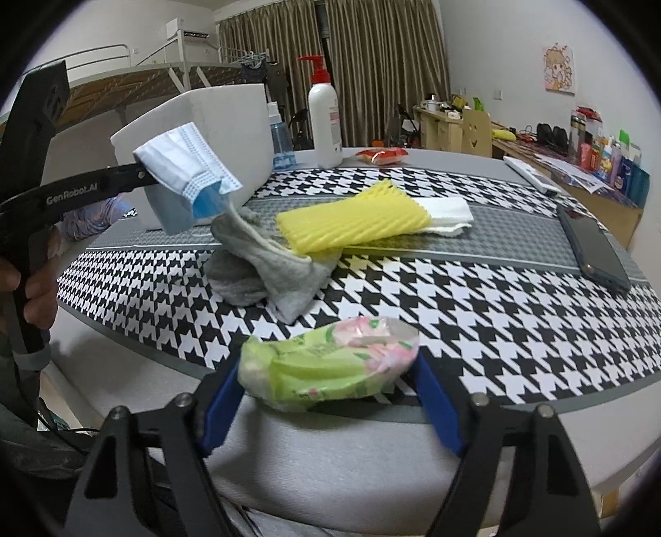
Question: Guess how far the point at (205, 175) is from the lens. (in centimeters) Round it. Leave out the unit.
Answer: 11

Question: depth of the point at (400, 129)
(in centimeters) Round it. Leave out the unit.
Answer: 270

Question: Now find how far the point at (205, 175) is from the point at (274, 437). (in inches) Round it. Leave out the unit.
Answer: 5

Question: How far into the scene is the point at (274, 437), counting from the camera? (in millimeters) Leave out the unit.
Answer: 98

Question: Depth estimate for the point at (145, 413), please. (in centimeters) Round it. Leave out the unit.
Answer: 6

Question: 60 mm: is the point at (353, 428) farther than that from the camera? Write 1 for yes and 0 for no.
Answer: 1

